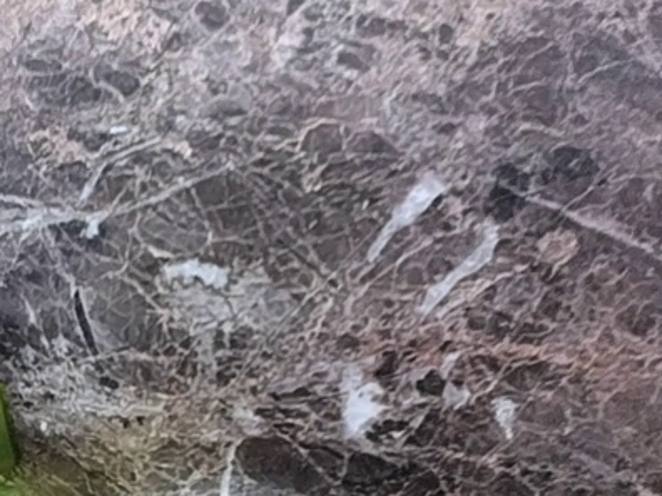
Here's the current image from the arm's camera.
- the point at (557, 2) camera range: 0.123 m.
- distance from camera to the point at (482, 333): 0.116 m.
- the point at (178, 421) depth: 0.122 m.
